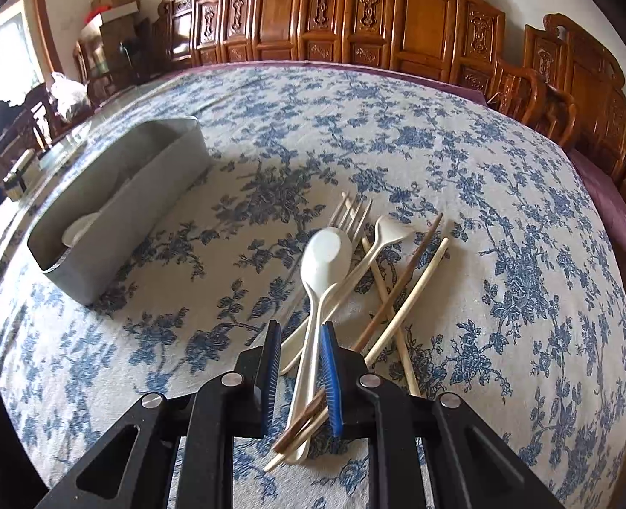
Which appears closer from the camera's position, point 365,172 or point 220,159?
point 365,172

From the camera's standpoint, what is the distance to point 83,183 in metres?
0.201

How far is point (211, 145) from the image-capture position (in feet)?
0.942

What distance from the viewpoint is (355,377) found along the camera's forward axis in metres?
0.081

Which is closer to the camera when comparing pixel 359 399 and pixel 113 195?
pixel 359 399

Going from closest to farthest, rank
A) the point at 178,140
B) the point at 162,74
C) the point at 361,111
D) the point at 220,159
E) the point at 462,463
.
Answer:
the point at 462,463 → the point at 178,140 → the point at 220,159 → the point at 361,111 → the point at 162,74

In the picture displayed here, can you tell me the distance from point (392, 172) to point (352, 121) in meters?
0.120

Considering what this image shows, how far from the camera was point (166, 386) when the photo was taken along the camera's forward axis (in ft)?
0.419

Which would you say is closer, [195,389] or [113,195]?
[195,389]

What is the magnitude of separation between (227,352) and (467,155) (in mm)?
331

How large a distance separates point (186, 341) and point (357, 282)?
114 millimetres

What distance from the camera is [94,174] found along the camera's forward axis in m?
0.212

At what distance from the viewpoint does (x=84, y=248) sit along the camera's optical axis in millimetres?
138

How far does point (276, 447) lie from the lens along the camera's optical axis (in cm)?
10.2

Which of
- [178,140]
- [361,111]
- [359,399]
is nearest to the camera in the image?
[359,399]

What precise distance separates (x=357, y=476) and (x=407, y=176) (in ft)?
0.806

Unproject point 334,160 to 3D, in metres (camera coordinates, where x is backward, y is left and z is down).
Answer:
(-0.254, -0.023, -0.095)

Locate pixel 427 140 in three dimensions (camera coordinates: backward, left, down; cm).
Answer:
(-28.7, -14.6, -14.5)

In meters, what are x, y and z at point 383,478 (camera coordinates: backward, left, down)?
(-0.041, -0.016, 0.049)

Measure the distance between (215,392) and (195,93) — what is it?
1.938 feet

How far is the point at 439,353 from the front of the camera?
0.139 m

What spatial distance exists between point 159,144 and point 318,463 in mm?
355

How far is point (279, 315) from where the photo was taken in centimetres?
15.8
